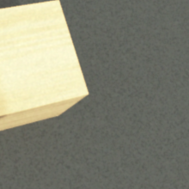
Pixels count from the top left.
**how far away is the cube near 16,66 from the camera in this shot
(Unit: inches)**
8 inches

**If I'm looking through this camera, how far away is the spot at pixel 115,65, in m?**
0.27 meters

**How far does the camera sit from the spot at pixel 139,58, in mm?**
272 millimeters

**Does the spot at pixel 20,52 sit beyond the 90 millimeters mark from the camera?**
Yes

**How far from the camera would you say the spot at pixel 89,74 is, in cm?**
26 centimeters

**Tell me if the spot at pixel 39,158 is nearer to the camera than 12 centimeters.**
No

